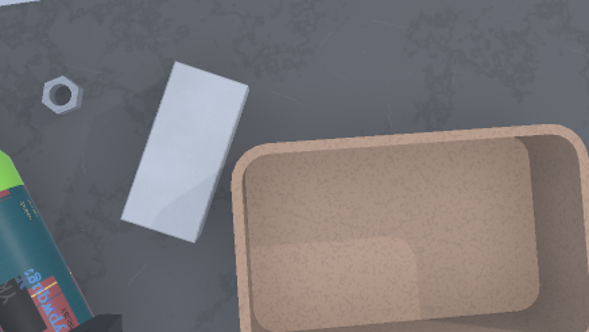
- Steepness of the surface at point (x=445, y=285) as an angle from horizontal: 0 degrees
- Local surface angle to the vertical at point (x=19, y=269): 51 degrees
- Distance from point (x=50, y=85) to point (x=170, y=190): 9.6 cm
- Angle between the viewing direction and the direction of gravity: 4 degrees
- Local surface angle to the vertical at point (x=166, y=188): 90 degrees
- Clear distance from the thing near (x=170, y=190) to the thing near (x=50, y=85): 4.9 cm
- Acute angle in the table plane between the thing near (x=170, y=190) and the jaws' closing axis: 72 degrees
